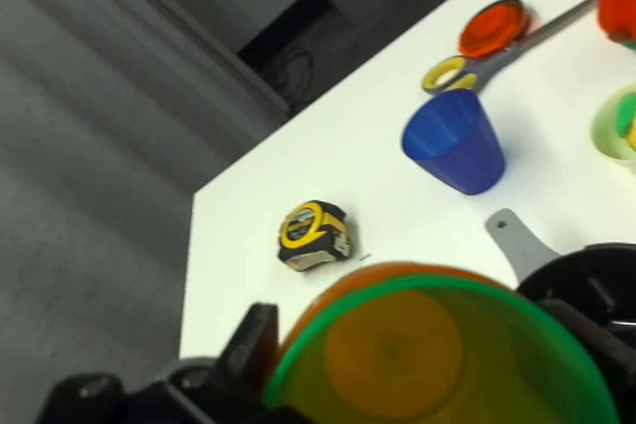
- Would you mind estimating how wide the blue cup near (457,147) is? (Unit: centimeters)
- 7.3 cm
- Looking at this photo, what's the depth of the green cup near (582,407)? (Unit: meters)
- About 0.140 m from the camera.
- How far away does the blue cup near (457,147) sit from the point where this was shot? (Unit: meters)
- I'd say 0.512 m.
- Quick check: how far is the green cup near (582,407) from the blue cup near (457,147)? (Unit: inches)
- 15.7 in
